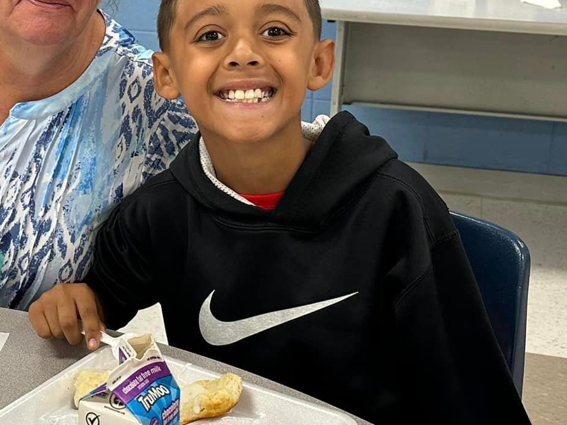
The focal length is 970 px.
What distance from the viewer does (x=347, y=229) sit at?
1208mm

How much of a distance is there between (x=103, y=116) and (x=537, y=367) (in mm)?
1569

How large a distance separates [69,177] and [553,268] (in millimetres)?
2169

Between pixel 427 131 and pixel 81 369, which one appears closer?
pixel 81 369

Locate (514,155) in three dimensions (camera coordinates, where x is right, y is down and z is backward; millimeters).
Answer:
(835, -208, -3696)

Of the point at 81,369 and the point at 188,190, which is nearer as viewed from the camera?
the point at 81,369

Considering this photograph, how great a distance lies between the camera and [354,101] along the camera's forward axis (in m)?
3.04

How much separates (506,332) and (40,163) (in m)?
0.65

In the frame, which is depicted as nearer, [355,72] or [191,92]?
[191,92]

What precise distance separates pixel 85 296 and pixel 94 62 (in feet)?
1.41

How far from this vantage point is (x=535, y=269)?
124 inches

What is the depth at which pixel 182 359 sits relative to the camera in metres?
1.04

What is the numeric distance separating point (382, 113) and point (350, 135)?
250 cm

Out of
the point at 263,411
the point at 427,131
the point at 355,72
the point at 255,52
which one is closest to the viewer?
the point at 263,411

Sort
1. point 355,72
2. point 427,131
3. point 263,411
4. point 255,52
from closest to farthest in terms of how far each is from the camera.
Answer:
point 263,411 < point 255,52 < point 355,72 < point 427,131

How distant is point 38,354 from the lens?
3.40ft

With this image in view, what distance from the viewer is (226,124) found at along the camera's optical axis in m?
1.18

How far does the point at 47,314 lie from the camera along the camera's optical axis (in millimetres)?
1058

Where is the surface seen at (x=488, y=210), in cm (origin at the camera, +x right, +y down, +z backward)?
(73, -1, -364)

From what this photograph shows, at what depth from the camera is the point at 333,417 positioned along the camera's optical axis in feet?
3.10

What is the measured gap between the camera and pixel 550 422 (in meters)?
2.30

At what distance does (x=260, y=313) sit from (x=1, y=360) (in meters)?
0.35

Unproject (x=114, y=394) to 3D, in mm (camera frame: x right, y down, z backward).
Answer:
(-134, 145, -766)
